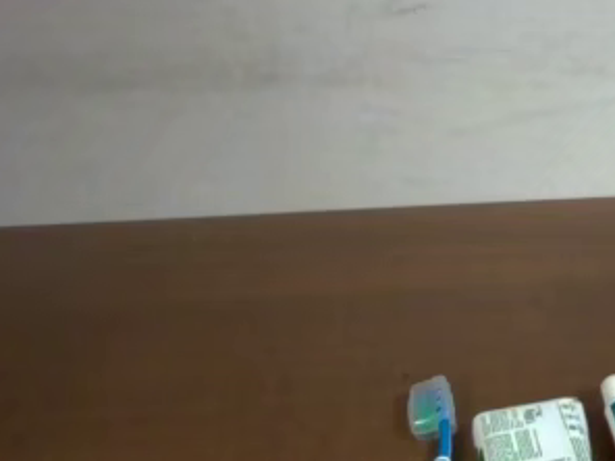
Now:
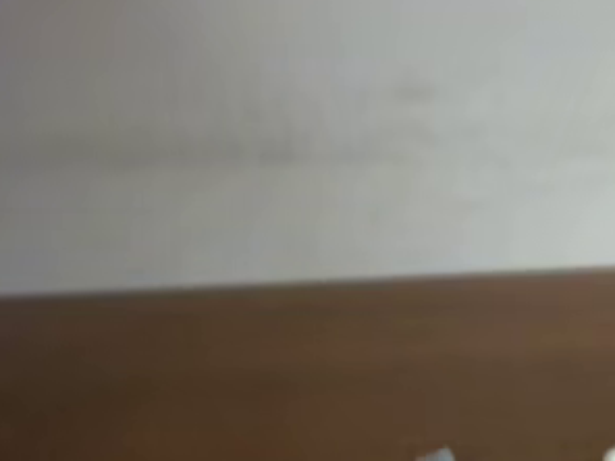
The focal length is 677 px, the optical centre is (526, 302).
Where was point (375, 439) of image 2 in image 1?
[366, 367]
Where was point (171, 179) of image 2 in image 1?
[147, 105]
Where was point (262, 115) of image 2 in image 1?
[241, 35]
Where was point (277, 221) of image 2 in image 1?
[260, 149]
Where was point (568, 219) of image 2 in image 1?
[562, 146]
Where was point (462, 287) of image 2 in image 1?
[453, 218]
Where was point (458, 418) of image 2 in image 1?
[451, 346]
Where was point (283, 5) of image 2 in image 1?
out of view
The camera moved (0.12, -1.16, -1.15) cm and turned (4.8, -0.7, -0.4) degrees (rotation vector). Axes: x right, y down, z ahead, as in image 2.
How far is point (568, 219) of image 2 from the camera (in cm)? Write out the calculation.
Same point in image 1: (562, 146)
Lens distortion: small
Without the rotation = (562, 146) rotated by (-4.8, 0.7, 0.4) degrees = (571, 205)
Parallax in y = 205 - 219 = -14 px
Pixels from centre = 205 - 302 = -97 px
Depth = (focal length * move down - pixels from centre * move ahead) / parallax = (677 * (-1.16) - (-97) * (-1.15)) / (-14) = (-785.32 - 111.55) / (-14) = -896.87 / (-14) = 64.1 cm
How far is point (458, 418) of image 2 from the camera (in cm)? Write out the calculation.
Same point in image 1: (451, 346)
Lens distortion: small
Without the rotation = (451, 346) rotated by (-4.8, 0.7, 0.4) degrees = (458, 403)
Parallax in y = 403 - 418 = -15 px
Pixels from centre = 403 - 302 = 101 px
Depth = (focal length * move down - pixels from centre * move ahead) / parallax = (677 * (-1.16) - 101 * (-1.15)) / (-15) = (-785.32 - (-116.15)) / (-15) = -669.17 / (-15) = 44.6 cm
